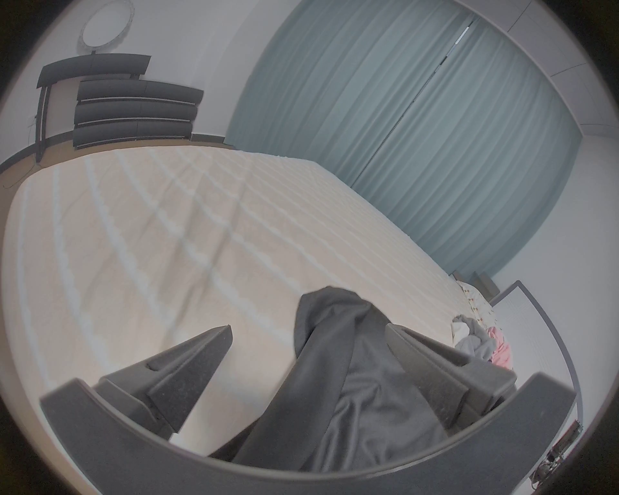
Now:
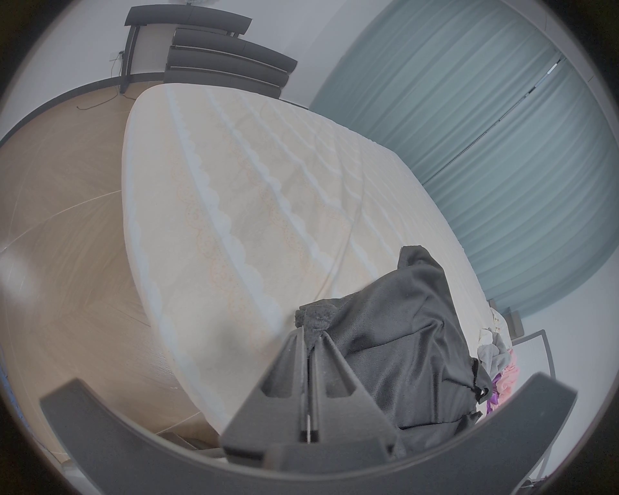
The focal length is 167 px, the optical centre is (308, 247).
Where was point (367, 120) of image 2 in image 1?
[284, 134]
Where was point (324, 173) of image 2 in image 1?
[154, 240]
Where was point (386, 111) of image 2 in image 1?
[300, 121]
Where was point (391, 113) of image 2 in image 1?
[305, 121]
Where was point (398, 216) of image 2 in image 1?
[295, 249]
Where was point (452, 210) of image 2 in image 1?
[388, 201]
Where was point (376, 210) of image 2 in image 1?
[244, 262]
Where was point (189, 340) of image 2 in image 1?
out of view
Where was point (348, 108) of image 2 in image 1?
[263, 127]
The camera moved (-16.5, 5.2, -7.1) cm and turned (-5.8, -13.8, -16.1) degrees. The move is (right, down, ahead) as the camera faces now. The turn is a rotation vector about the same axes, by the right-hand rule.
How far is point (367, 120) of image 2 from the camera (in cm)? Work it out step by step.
Same point in image 1: (284, 134)
Lens distortion: too large to triangulate
Depth by eye ≈ 137.4 cm
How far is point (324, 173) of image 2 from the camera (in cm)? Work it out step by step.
Same point in image 1: (154, 240)
Lens distortion: too large to triangulate
Depth by eye ≈ 27.0 cm
